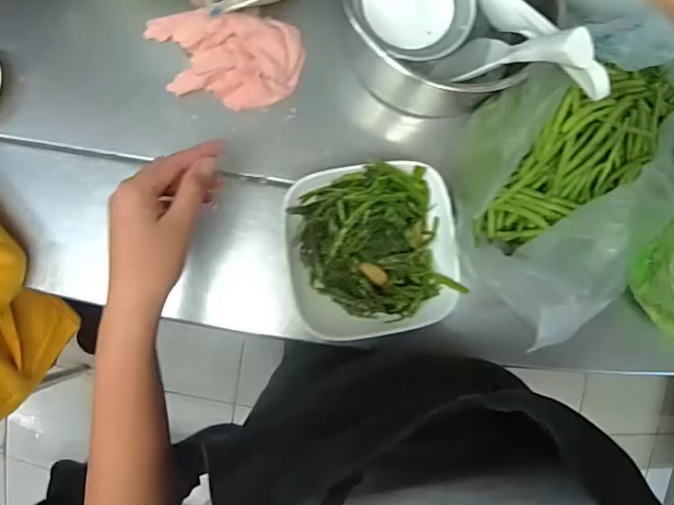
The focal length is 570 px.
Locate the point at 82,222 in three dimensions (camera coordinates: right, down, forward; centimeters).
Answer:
(-25.3, -2.6, 52.2)

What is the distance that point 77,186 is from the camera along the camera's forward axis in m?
0.523

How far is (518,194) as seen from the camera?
48.2 centimetres

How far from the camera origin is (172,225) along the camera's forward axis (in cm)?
37.4

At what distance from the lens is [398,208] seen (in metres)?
0.502

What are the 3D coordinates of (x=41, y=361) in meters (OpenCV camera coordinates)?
(-0.439, 0.173, 0.756)

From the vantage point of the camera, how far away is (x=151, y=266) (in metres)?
0.364

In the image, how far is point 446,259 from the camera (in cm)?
50.9

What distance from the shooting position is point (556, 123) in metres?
0.456

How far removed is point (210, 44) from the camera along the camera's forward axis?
509mm

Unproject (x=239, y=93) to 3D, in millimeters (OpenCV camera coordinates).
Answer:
(-93, -151, 520)

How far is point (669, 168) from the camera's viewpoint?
45.5 centimetres
